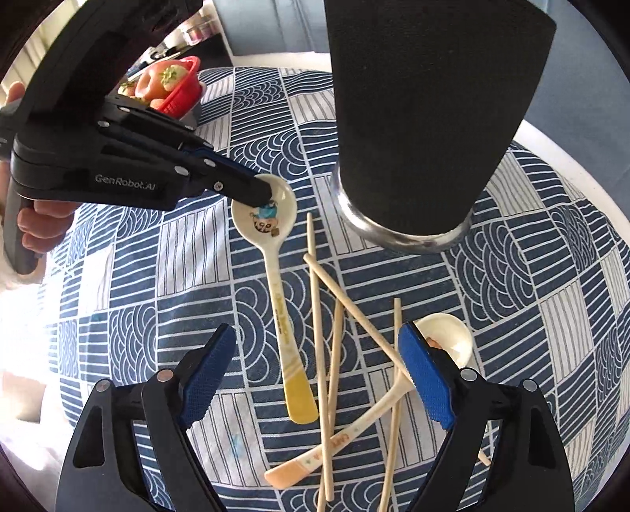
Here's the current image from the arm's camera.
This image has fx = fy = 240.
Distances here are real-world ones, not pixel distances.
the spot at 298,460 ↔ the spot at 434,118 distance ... 0.180 meters
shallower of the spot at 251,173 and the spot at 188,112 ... The spot at 251,173
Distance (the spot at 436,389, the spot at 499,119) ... 0.104 meters
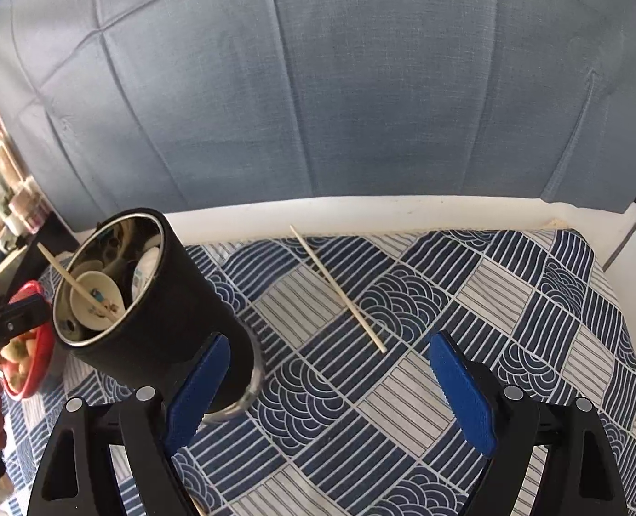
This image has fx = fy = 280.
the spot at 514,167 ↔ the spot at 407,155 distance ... 0.150 meters
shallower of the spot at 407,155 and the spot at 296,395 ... The spot at 296,395
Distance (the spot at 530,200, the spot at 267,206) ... 0.383 meters
